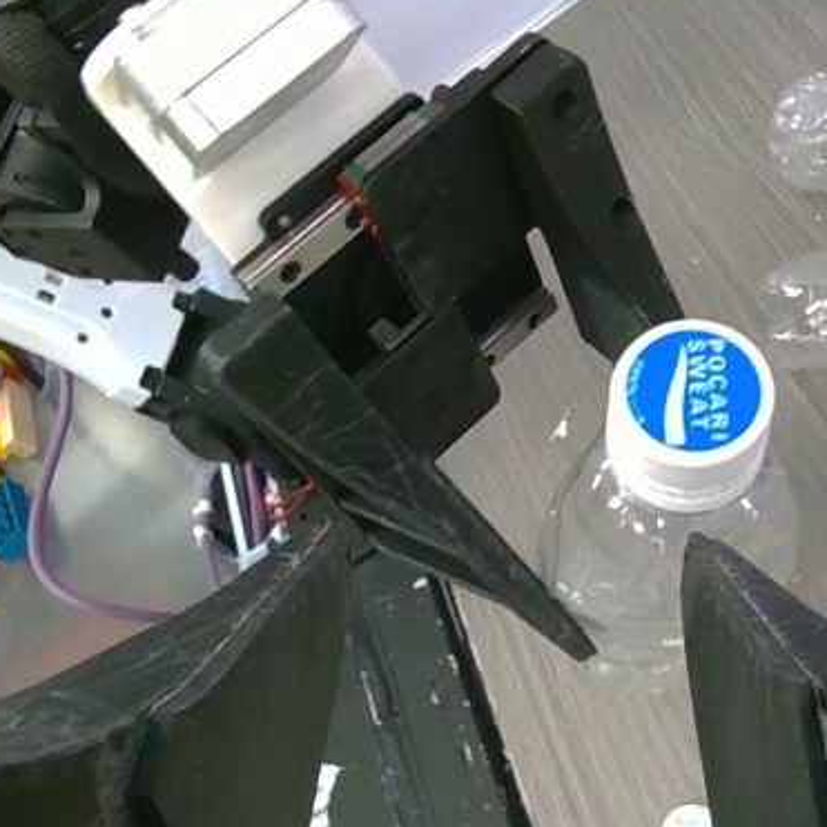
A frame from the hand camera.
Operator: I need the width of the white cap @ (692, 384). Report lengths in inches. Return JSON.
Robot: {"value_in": 1.1}
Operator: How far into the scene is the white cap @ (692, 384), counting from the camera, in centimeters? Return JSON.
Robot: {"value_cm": 17.3}
